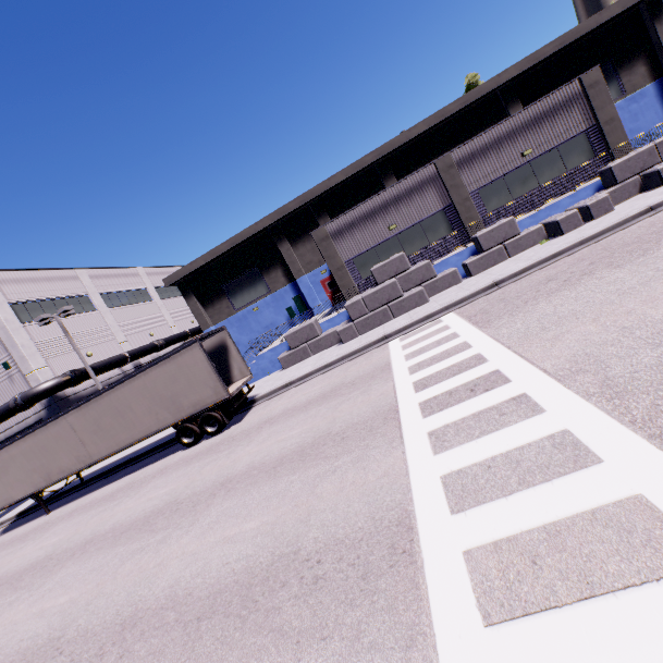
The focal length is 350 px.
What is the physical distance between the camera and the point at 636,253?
10065 mm

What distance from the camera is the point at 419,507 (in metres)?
4.87

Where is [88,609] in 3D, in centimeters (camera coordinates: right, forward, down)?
(-471, 672, 538)

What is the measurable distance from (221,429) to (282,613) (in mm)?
11097

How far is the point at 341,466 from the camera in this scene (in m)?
7.03

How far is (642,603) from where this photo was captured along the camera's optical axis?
273 cm

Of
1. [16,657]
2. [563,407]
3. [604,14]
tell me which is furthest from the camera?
[604,14]

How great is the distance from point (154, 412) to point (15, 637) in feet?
27.4

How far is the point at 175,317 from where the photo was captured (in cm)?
4060

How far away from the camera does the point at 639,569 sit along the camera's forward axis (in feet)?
9.67

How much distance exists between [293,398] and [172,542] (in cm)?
704

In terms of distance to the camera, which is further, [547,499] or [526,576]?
[547,499]

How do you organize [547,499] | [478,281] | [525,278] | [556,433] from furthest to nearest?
[478,281]
[525,278]
[556,433]
[547,499]

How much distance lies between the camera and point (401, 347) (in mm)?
13178

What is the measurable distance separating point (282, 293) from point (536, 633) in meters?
29.1

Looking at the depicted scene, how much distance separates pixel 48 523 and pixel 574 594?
19946mm

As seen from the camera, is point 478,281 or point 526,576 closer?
point 526,576

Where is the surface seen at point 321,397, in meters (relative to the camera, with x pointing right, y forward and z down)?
(-0.35, 12.23, 2.33)

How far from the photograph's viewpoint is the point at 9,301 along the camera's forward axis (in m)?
23.8

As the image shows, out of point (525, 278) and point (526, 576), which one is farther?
point (525, 278)

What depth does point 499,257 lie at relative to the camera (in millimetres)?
17770

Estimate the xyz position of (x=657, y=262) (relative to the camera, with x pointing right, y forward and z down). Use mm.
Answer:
(8008, 8684, -1690)

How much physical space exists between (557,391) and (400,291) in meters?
12.3
